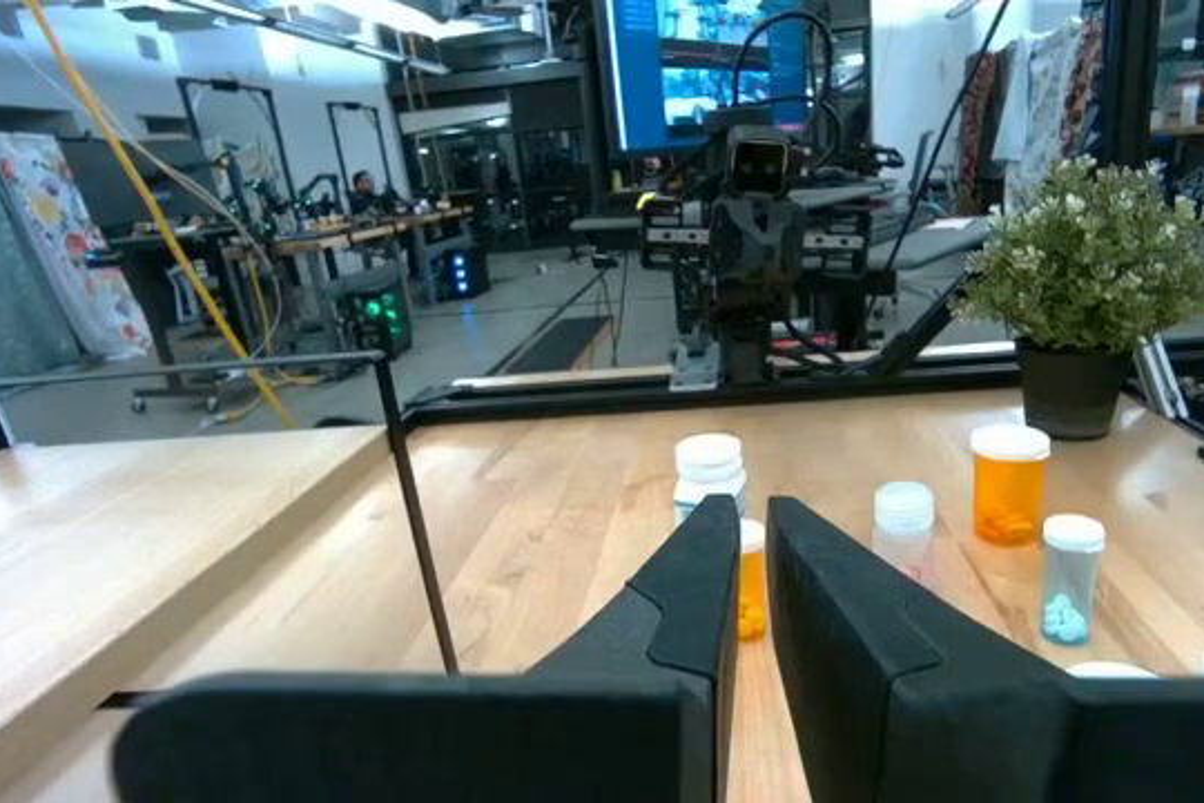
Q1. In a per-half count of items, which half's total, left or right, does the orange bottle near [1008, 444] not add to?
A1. left

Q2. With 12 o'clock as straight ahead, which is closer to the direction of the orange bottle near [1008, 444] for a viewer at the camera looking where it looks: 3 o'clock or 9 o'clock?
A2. 3 o'clock

